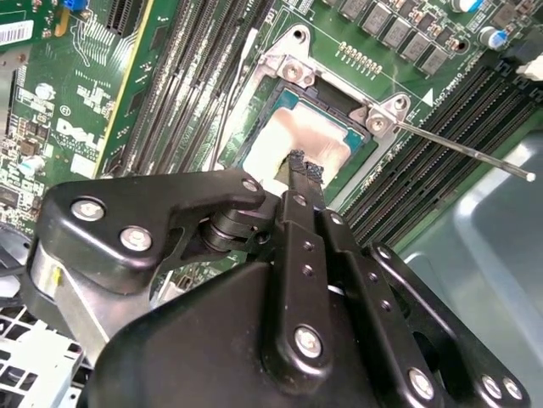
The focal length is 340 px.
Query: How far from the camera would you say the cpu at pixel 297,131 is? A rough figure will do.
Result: Roughly 16 centimetres.
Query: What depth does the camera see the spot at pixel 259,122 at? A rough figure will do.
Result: Roughly 16 centimetres.
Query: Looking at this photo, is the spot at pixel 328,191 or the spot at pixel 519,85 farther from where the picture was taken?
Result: The spot at pixel 328,191.
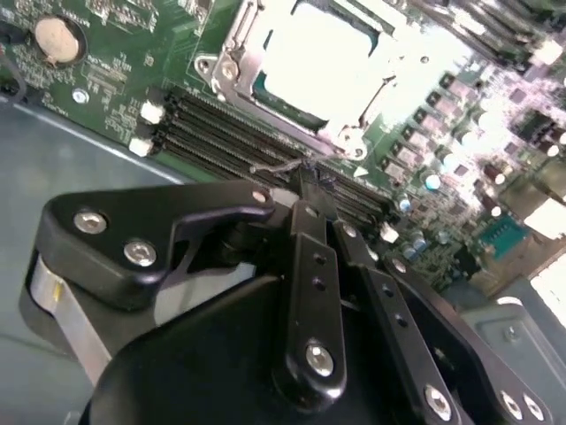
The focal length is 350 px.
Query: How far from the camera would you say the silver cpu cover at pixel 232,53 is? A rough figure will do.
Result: Roughly 17 centimetres.
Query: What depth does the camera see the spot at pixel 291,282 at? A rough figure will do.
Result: Roughly 8 centimetres.
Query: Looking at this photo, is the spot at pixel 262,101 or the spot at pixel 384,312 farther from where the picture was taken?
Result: The spot at pixel 262,101.
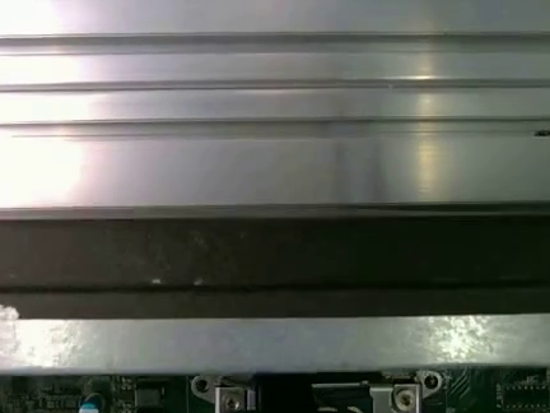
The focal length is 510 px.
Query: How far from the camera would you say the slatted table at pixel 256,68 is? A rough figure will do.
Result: Roughly 23 centimetres.
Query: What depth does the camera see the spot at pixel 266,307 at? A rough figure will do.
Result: Roughly 6 centimetres.
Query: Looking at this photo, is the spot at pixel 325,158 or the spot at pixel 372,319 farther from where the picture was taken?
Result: The spot at pixel 325,158.
